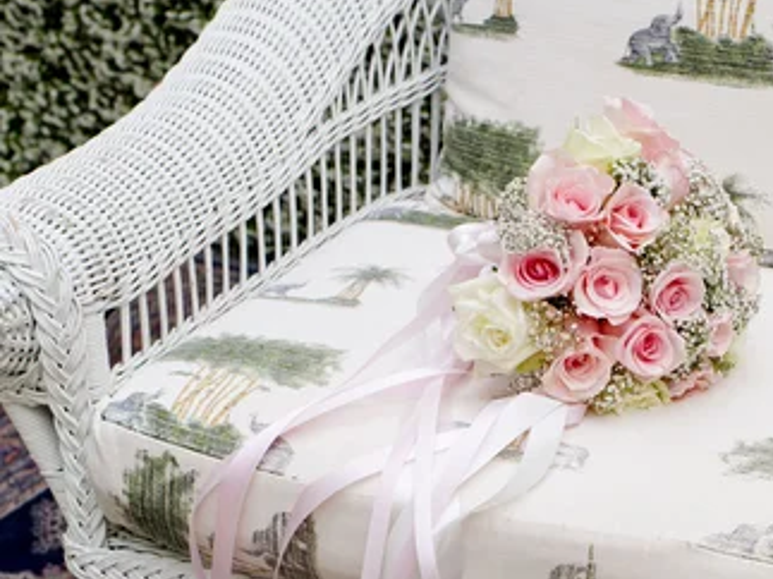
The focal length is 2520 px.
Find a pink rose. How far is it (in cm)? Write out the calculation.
Pixel: (568, 190)
Edge pixels: (530, 173), (601, 204)
Apparent span = sqrt((601 - 530)^2 + (204 - 173)^2) = 77 px
Real span: about 6.0 cm
Distance = focal length * real span / apparent span = 2520 * 6.0 / 77 = 196.4 cm
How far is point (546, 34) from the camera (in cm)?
228.3
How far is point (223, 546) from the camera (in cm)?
195.0
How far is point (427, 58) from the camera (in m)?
2.45
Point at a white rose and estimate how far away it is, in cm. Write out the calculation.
Pixel: (489, 324)
Edge pixels: (467, 281), (513, 369)
Apparent span = sqrt((513 - 467)^2 + (369 - 281)^2) = 99 px
Real span: about 7.7 cm
Distance = focal length * real span / apparent span = 2520 * 7.7 / 99 = 196.0 cm
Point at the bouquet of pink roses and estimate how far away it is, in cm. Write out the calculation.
Pixel: (609, 271)
Edge pixels: (465, 360), (728, 197)
Apparent span = sqrt((728 - 465)^2 + (360 - 197)^2) = 309 px
Real span: about 24.0 cm
Distance = focal length * real span / apparent span = 2520 * 24.0 / 309 = 195.7 cm
